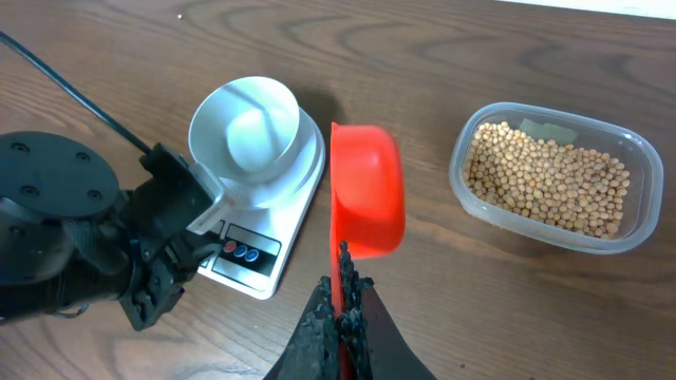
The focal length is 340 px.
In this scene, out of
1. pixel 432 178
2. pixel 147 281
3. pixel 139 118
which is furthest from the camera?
pixel 139 118

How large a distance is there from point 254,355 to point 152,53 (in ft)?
1.556

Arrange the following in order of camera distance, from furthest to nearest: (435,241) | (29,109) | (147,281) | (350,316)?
(29,109) → (435,241) → (147,281) → (350,316)

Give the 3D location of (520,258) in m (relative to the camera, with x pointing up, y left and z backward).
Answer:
(-0.070, -0.185, -0.340)

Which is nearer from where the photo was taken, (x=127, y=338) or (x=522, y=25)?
(x=127, y=338)

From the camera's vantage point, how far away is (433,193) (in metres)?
0.378

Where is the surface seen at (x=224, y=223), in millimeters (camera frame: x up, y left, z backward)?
(-39, 123, -384)

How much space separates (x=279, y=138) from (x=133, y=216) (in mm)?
178

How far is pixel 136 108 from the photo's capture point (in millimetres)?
499

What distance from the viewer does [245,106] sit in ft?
1.290

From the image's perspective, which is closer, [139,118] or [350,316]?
[350,316]

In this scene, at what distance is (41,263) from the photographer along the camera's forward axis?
6.91 inches

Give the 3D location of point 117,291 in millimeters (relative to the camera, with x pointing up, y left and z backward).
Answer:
(-76, 158, -247)

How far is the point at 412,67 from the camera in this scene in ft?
1.461

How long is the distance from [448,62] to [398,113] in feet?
0.319

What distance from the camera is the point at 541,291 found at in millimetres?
326

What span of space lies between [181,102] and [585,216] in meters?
0.501

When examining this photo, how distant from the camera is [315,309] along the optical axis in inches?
3.09

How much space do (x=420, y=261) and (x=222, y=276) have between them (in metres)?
0.212

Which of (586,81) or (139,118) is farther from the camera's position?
(139,118)

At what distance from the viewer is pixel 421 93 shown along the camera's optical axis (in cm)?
42.8

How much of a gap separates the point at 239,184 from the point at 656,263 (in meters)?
0.413

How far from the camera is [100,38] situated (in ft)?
1.878
